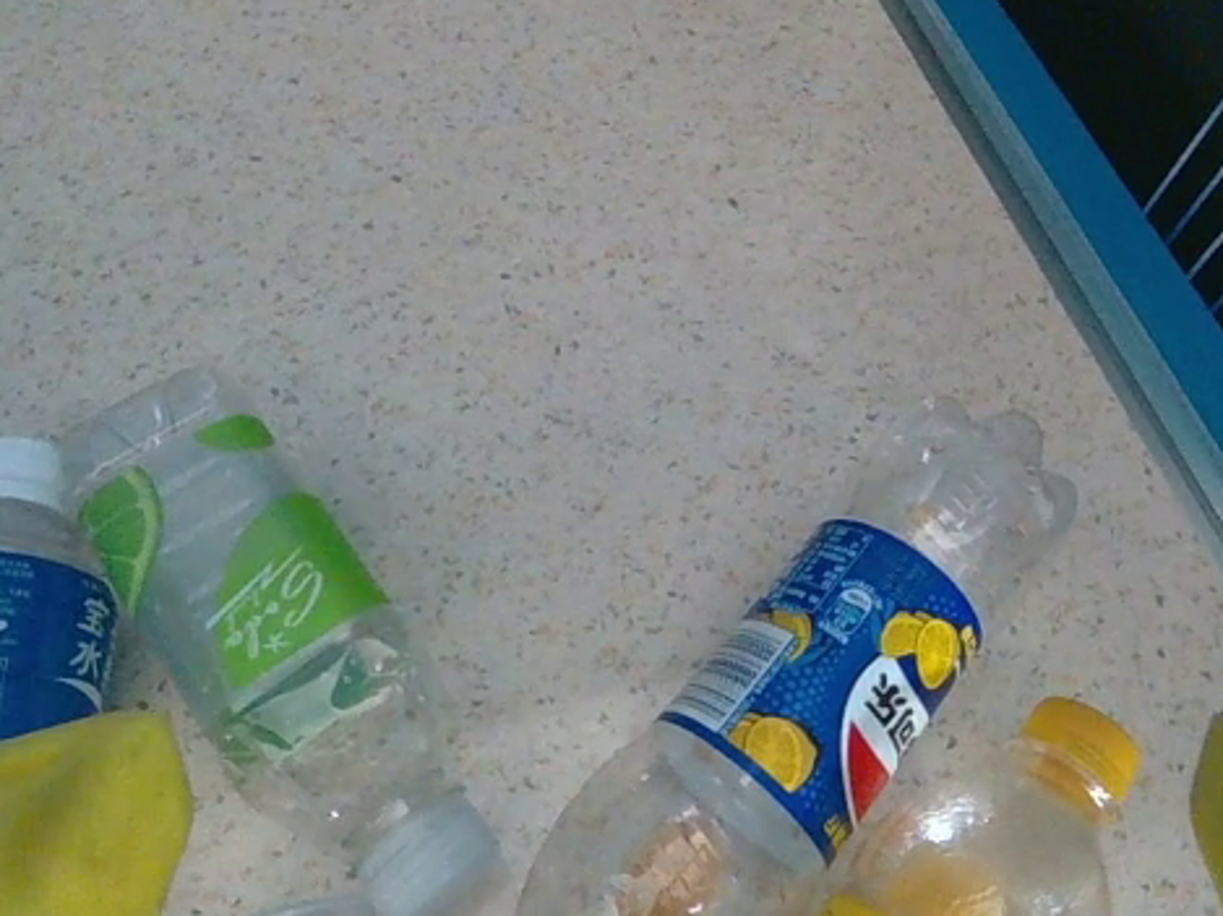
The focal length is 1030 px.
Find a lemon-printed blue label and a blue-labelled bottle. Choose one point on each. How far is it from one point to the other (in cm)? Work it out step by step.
Lemon-printed blue label: pixel (838, 666), depth ≈ 25.9 cm
Blue-labelled bottle: pixel (676, 875), depth ≈ 24.2 cm
Difference in the image plane ≈ 6.1 cm
Depth difference = 25.9 - 24.2 = 1.7 cm
Distance = √(difference in the image plane² + depth difference²) = √(6.1² + 1.7²) = 6.3 cm
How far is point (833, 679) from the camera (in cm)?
25.7
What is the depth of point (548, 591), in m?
0.32
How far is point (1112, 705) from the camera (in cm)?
31.8
